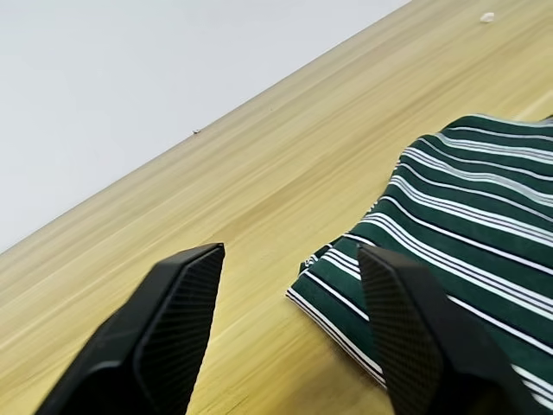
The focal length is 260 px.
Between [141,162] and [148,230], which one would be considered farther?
[141,162]

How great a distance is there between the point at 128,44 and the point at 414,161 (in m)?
0.592

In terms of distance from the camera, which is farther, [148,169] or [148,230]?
[148,169]

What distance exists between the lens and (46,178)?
0.566 metres

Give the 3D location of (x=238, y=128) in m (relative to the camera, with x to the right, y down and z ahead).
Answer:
(-0.090, -0.209, 0.566)

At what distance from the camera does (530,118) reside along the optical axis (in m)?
0.229

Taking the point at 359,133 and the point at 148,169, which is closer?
the point at 359,133

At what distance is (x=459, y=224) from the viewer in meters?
0.164

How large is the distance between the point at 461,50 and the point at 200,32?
0.491 metres

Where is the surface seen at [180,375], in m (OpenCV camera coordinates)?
(-0.026, 0.038, 0.067)

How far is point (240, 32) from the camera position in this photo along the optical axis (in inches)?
22.89

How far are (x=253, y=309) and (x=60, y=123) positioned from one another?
0.613 metres

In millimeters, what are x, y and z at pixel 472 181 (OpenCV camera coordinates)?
(135, -31, 185)

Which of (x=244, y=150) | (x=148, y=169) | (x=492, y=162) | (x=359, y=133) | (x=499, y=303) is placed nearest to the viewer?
(x=499, y=303)

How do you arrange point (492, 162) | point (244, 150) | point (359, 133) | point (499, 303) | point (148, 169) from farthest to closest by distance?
point (148, 169)
point (244, 150)
point (359, 133)
point (492, 162)
point (499, 303)

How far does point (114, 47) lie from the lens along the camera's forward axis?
512 mm

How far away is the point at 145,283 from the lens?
0.066m

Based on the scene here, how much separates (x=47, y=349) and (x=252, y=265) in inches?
8.87

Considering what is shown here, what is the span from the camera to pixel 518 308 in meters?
0.123

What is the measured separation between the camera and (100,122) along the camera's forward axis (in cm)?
56.1

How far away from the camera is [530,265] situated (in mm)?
132

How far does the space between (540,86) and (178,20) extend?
1.990ft

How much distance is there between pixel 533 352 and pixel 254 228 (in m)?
0.215
